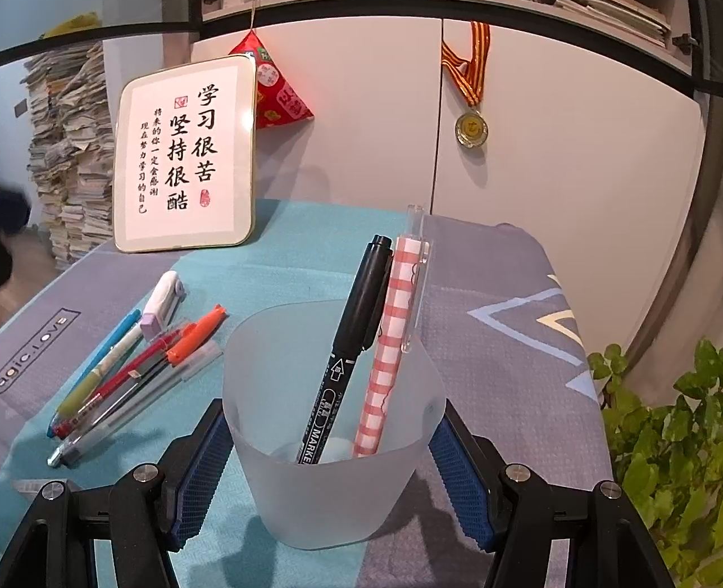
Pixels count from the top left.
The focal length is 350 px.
Going straight from the surface at x=463, y=148 to the surface at x=304, y=98 covers 11.8 inches.
With the surface at x=531, y=443 set to zero depth, the surface at x=463, y=148 sits at 14.4 inches.
Of the pair the surface at x=469, y=45 and the surface at x=304, y=98, the one farther out is the surface at x=304, y=98.
